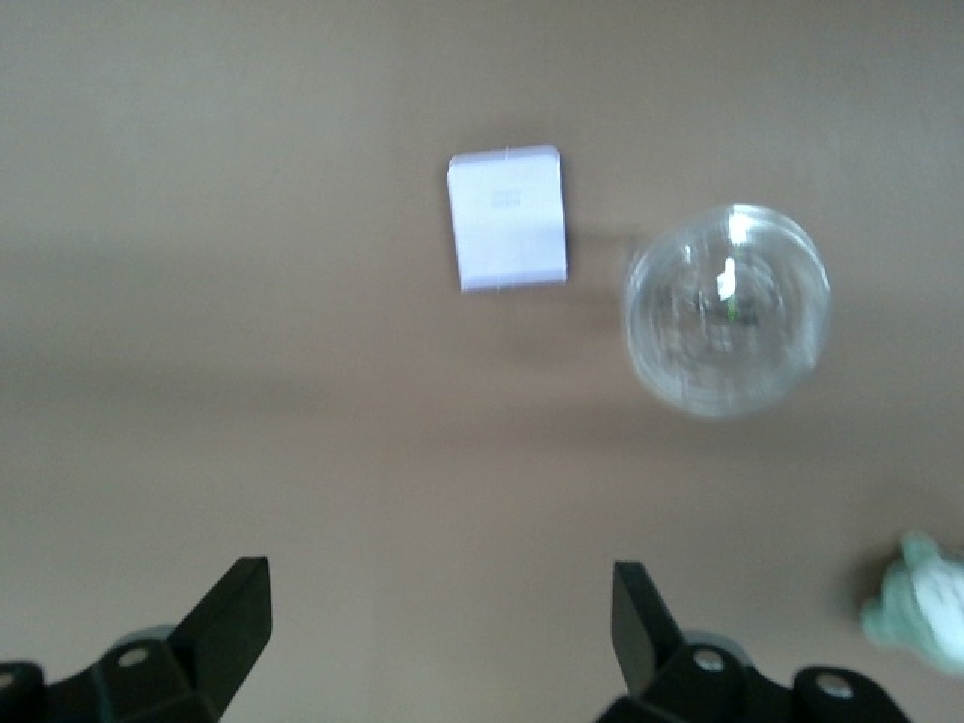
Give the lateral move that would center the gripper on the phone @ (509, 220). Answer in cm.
Right by 3.0cm.

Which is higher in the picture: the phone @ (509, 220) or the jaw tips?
The phone @ (509, 220).

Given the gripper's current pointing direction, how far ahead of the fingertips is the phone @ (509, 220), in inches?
~9.9in.

